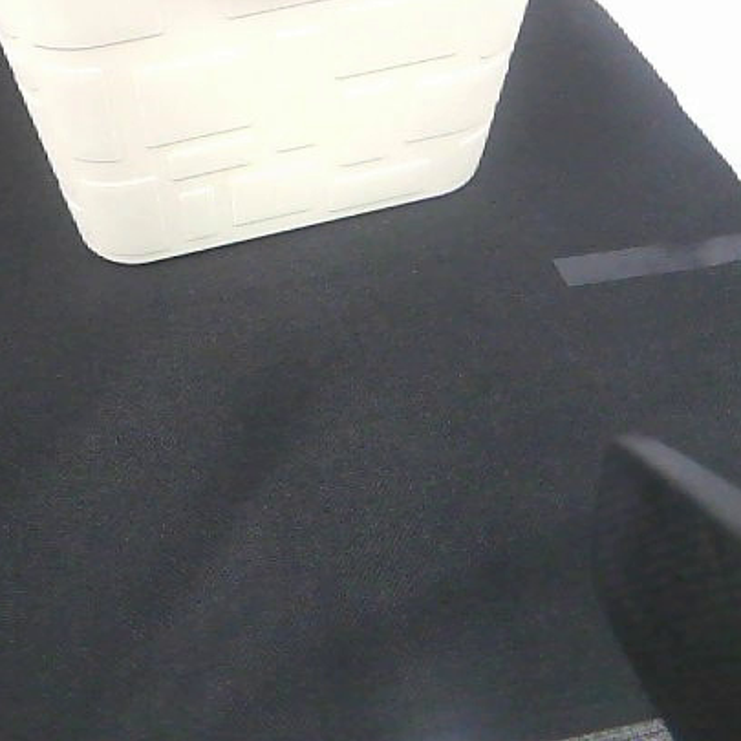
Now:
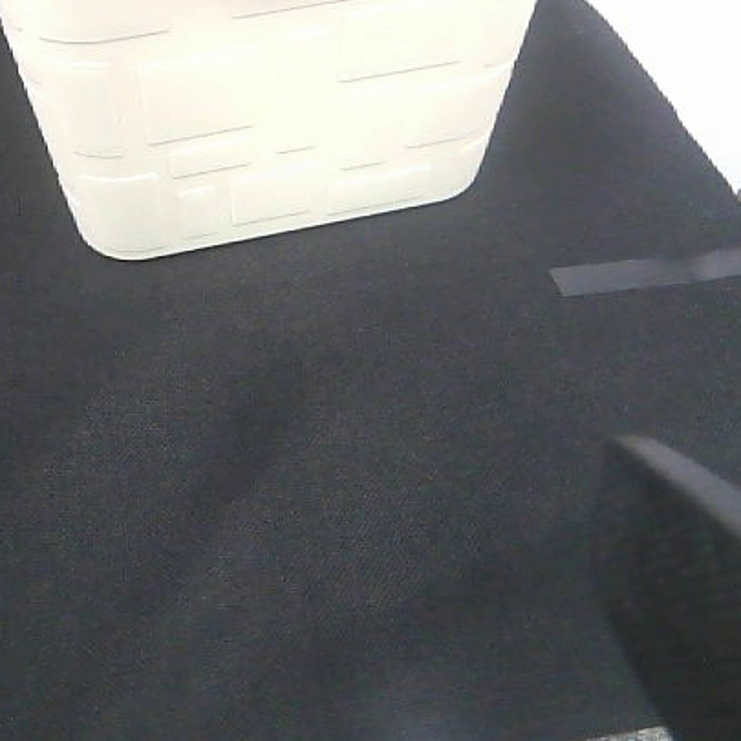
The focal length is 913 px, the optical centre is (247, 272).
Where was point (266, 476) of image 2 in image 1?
[274, 475]
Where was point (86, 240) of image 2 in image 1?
[89, 245]
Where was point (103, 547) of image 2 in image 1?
[113, 551]
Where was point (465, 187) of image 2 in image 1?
[466, 180]
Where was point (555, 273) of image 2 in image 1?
[558, 263]
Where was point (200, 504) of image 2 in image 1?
[209, 505]
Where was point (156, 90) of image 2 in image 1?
[152, 93]
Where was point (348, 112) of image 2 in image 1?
[345, 109]
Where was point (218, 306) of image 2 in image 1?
[222, 307]
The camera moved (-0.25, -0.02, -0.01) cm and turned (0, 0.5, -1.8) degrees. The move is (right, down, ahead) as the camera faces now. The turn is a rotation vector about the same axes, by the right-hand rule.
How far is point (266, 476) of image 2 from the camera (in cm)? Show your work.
Same point in image 1: (274, 475)
Lens distortion: small
Corrected for the turn = (274, 475) rotated by (0, -0.5, 1.8) degrees = (260, 476)
Parallax in x = 260 - 266 = -6 px, too small to triangulate
Depth: about 39.7 cm
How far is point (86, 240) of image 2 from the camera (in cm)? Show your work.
Same point in image 1: (89, 245)
Lens distortion: small
Corrected for the turn = (89, 245) rotated by (0, -0.5, 1.8) degrees = (82, 240)
Parallax in x = 82 - 86 = -4 px, too small to triangulate
Depth: about 47.6 cm
